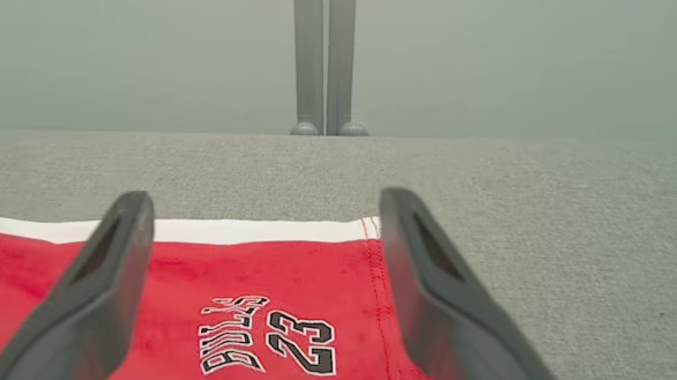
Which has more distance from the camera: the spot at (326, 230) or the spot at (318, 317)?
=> The spot at (326, 230).
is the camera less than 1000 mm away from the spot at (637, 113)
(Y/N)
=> Y.
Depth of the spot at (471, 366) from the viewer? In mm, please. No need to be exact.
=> Roughly 77 mm.
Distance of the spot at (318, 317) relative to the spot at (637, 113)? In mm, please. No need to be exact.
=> Roughly 642 mm.
